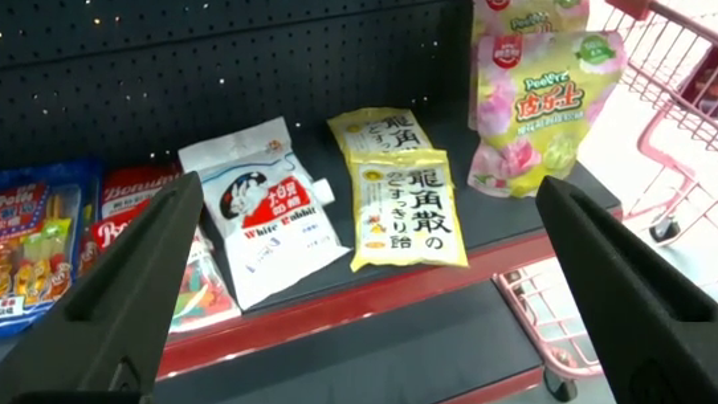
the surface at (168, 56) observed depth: 52.4 cm
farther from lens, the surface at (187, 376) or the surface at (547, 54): the surface at (187, 376)
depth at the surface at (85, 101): 52.1 cm
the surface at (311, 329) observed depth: 48.3 cm
